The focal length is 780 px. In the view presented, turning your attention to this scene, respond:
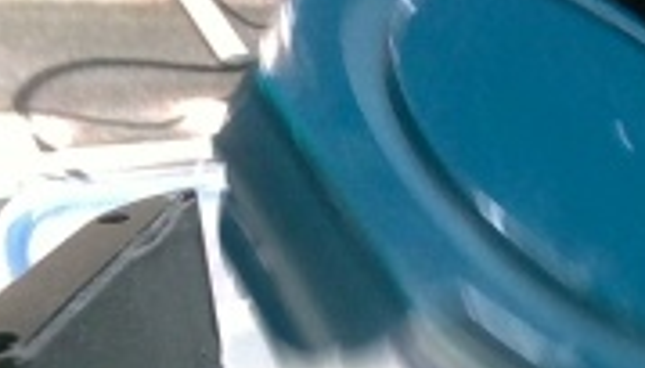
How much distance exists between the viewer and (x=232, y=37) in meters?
2.16

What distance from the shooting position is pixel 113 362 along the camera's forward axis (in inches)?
3.25

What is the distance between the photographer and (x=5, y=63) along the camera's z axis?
182.1cm

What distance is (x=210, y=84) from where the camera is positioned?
2.04 m

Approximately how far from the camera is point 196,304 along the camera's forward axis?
0.331ft

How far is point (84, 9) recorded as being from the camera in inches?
81.12

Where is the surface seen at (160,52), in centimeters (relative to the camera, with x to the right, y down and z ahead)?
(-38.2, -31.6, 205.4)

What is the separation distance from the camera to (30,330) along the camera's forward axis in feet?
0.24

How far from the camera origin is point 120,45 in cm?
201.4

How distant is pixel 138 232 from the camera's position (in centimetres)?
9.3

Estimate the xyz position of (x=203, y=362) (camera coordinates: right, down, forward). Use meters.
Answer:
(-0.015, 0.023, 0.104)
